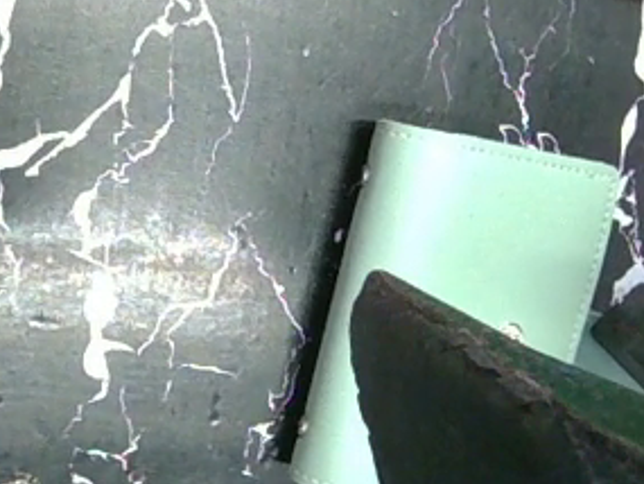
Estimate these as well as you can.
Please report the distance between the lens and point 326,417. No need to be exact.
about 28 centimeters

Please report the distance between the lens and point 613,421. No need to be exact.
about 10 centimeters

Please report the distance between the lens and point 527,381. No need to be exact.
about 11 centimeters

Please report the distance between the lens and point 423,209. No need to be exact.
about 27 centimeters

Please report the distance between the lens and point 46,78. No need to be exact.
about 24 centimeters

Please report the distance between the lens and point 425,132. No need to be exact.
about 27 centimeters

